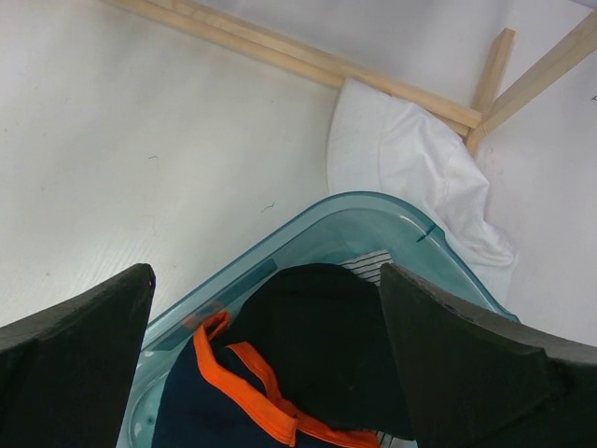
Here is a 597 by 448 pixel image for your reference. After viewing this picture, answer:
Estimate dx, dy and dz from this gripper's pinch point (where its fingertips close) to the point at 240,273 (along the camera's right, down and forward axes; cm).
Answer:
(-3.4, 2.3, 17.3)

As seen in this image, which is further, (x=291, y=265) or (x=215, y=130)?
(x=215, y=130)

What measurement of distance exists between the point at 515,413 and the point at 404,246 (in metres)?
0.299

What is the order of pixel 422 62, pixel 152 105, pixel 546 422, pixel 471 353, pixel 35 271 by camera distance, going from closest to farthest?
pixel 546 422
pixel 471 353
pixel 35 271
pixel 152 105
pixel 422 62

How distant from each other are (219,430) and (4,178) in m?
0.341

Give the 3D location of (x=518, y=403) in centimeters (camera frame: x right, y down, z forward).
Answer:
(3.7, 3.0, 7.0)

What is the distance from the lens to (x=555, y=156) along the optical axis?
1.524ft

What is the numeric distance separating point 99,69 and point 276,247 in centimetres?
30.7

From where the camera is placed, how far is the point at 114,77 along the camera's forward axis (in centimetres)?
44.2

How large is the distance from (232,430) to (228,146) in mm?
277

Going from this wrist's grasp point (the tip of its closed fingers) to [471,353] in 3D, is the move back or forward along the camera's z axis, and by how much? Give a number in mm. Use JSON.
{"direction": "back", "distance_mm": 64}

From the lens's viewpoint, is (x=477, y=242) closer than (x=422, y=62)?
Yes

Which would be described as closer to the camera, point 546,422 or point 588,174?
point 546,422

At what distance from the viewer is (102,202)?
409 millimetres

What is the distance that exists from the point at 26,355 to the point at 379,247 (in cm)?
34.0

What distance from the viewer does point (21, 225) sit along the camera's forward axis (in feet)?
1.298

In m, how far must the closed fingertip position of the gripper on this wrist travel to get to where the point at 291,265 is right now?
0.216

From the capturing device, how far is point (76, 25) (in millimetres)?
453

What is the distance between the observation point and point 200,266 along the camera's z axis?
0.403 meters

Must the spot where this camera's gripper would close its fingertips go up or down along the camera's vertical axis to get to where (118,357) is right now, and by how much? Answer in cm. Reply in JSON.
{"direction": "down", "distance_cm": 2.1}

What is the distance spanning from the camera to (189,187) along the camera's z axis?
420 millimetres

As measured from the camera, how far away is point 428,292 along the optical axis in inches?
4.40

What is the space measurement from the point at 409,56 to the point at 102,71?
355 millimetres

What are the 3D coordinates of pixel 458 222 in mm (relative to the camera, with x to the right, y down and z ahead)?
(144, -1, 375)

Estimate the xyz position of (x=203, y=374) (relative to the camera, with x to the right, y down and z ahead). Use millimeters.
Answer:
(-77, 122, 321)

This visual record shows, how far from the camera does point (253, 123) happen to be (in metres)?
0.443

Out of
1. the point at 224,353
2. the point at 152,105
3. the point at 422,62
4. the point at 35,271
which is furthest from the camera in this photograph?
the point at 422,62
